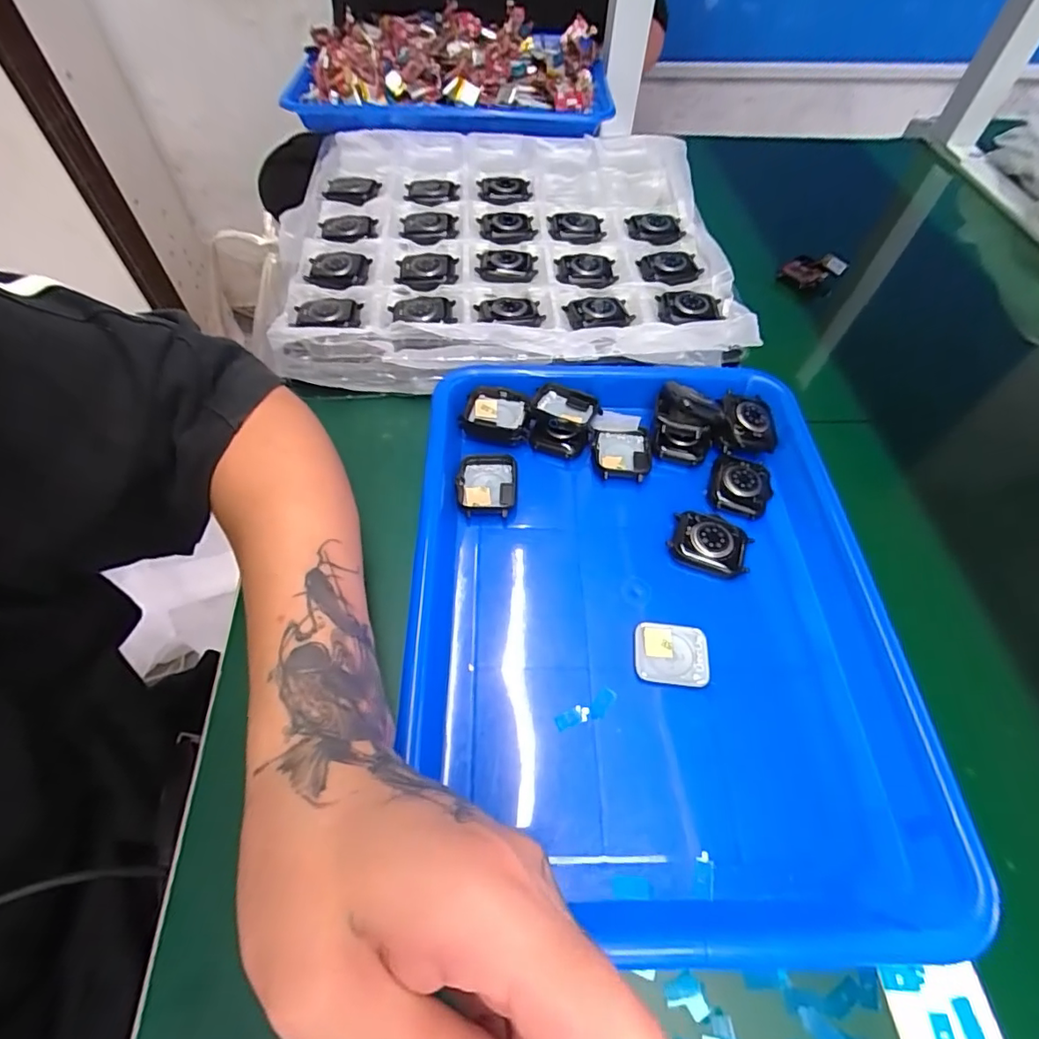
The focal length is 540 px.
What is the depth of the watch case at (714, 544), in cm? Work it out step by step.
Edges: (672, 534), (746, 554)
True size ≈ 4.6 cm
Size in the image = √((746 − 672)² + (554 − 534)²) = 77 px
Distance = focal length × true size / size in the image = 540 × 4.6 / 77 = 32.3 cm
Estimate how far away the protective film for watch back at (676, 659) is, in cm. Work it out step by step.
Edges: (633, 656), (708, 656)
True size ≈ 4.1 cm
Size in the image = 708 − 633 = 75 px
Distance = focal length × true size / size in the image = 540 × 4.1 / 75 = 29.5 cm
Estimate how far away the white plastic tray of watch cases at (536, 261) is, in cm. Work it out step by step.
Edges: (250, 337), (761, 337)
True size ≈ 44.3 cm
Size in the image = 761 − 250 = 511 px
Distance = focal length × true size / size in the image = 540 × 44.3 / 511 = 46.8 cm
